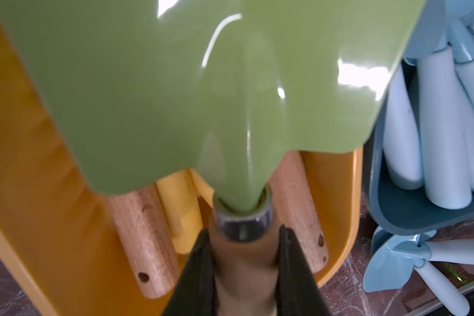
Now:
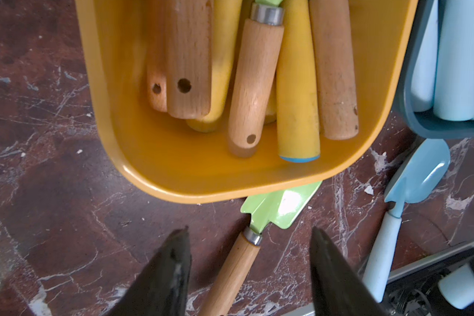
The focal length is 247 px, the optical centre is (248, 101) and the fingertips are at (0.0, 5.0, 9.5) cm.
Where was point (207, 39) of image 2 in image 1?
[152, 234]
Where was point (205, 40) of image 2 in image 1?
[151, 236]
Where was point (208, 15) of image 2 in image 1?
[148, 215]
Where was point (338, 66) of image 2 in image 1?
[292, 209]
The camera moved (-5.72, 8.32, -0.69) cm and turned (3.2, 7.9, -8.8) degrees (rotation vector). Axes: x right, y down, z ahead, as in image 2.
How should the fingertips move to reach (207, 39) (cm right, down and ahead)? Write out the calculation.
Same point in image 1: (152, 234)
Lens distortion: small
Without the rotation = (152, 234) rotated by (-3.2, -7.9, 8.8) degrees = (83, 242)
Disparity in y = 242 - 39 = 203 px
Pixels from centre = 242 - 101 = 141 px
Depth = (focal length * move down - pixels from centre * move ahead) / disparity = (247 * 8.32 - 141 * (-0.69)) / 203 = (2055.04 - (-97.29)) / 203 = 2152.33 / 203 = 10.6 cm
Right of the camera ~ -1.8 cm
Down from the camera ~ -2.5 cm
Offset = (right, down, depth) - fingertips = (-1.8, -2.5, 10.6) - (0.0, 5.0, 9.5) = (-1.8, -7.5, 1.1) cm
Is that point where the fingertips would close? no
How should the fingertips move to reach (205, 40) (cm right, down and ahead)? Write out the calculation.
Same point in image 1: (151, 236)
Lens distortion: small
Without the rotation = (151, 236) rotated by (-3.2, -7.9, 8.8) degrees = (82, 244)
Disparity in y = 244 - 40 = 204 px
Pixels from centre = 244 - 101 = 143 px
Depth = (focal length * move down - pixels from centre * move ahead) / disparity = (247 * 8.32 - 143 * (-0.69)) / 204 = (2055.04 - (-98.67)) / 204 = 2153.71 / 204 = 10.6 cm
Right of the camera = (x - centre x) * depth / focal length = (205 - 248) * 10.6 / 247 = -1.8 cm
Down from the camera = (y - centre y) * depth / focal length = (40 - 101) * 10.6 / 247 = -2.6 cm
Offset = (right, down, depth) - fingertips = (-1.8, -2.6, 10.6) - (0.0, 5.0, 9.5) = (-1.8, -7.6, 1.1) cm
Is that point where the fingertips would close? no
